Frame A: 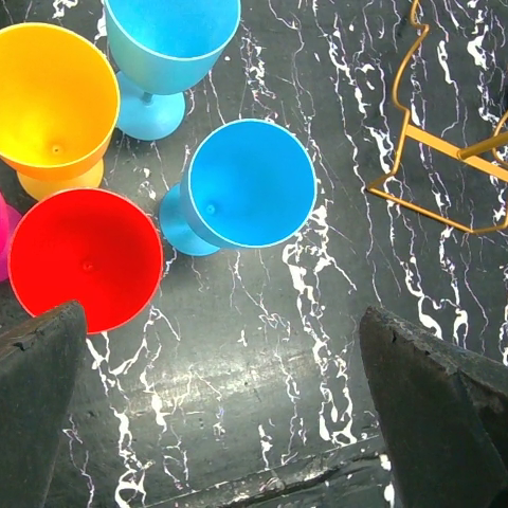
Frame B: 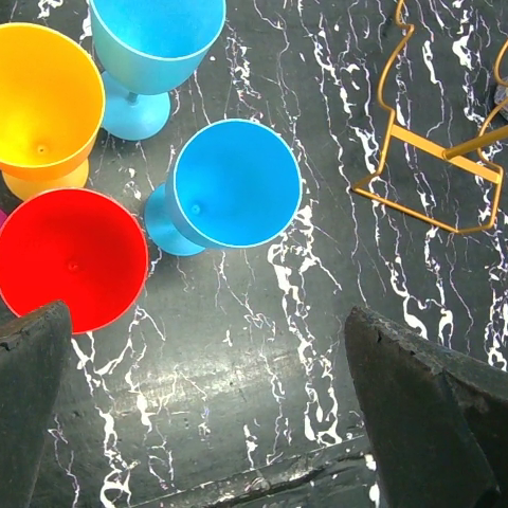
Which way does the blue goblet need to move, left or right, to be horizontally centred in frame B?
right

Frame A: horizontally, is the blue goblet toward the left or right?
left

